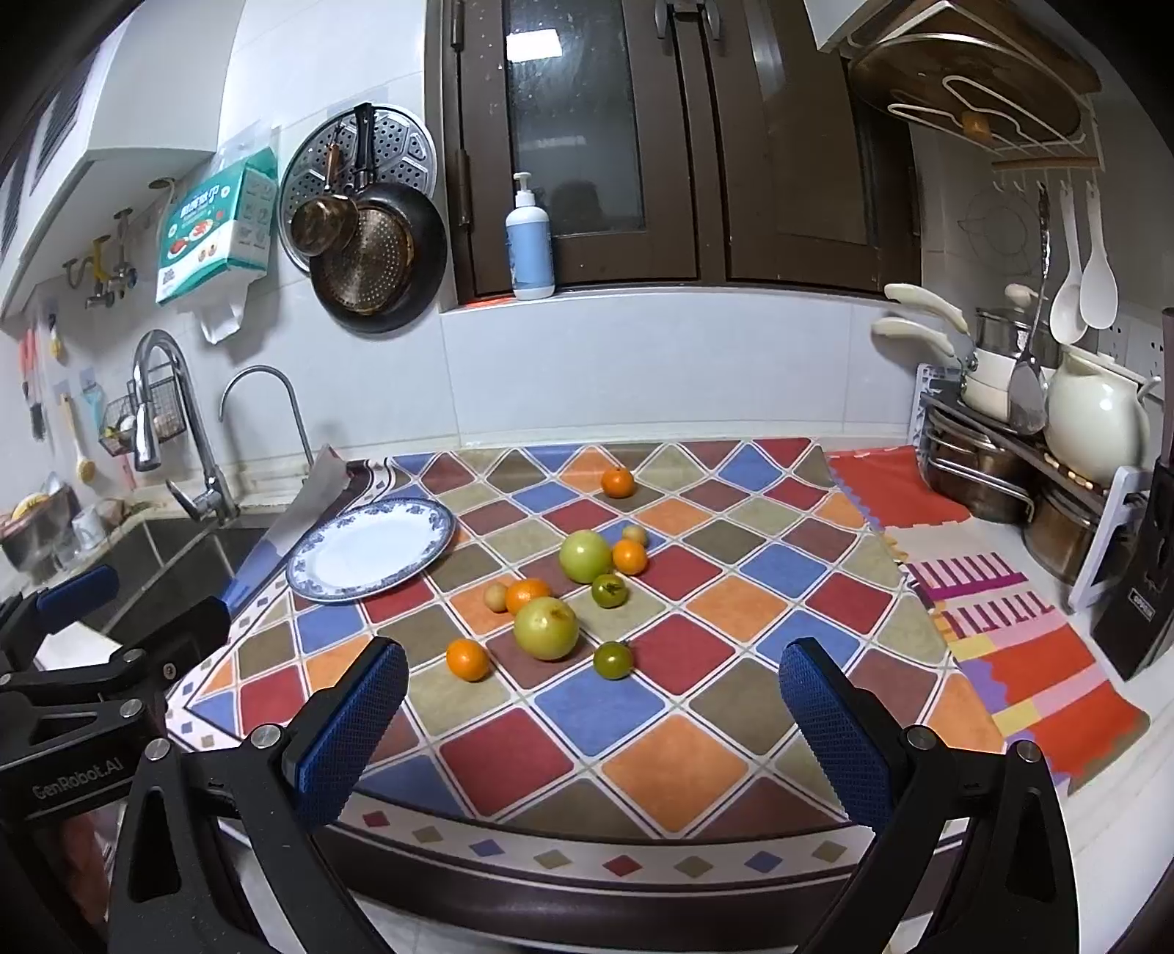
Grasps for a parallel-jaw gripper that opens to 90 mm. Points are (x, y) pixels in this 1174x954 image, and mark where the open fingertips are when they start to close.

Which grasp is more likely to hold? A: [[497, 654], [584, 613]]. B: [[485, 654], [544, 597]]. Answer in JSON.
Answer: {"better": "A", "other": "slips"}

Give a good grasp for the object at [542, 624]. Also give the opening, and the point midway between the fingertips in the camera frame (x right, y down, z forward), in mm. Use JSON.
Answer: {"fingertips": [[518, 671], [578, 611]], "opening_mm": 78, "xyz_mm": [-33, 103, 334]}

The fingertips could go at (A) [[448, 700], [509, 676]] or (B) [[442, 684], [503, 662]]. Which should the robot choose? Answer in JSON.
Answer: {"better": "B", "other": "misses"}

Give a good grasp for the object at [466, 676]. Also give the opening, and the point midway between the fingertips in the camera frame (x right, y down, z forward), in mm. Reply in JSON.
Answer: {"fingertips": [[442, 671], [498, 666]], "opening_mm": 45, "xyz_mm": [-95, 126, 324]}

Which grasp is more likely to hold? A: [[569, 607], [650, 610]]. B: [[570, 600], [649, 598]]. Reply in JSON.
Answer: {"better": "B", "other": "slips"}

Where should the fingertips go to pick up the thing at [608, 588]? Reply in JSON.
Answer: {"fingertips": [[584, 600], [635, 597]]}

